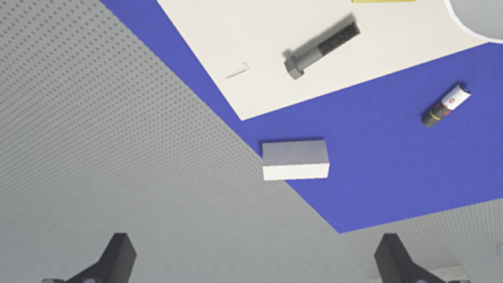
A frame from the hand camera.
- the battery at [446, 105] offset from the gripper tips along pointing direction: 26 cm
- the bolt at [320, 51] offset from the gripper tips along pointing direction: 24 cm
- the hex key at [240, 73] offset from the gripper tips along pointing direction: 26 cm
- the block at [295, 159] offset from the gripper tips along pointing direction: 26 cm
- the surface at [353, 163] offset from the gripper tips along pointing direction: 30 cm
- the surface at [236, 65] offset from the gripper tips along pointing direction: 27 cm
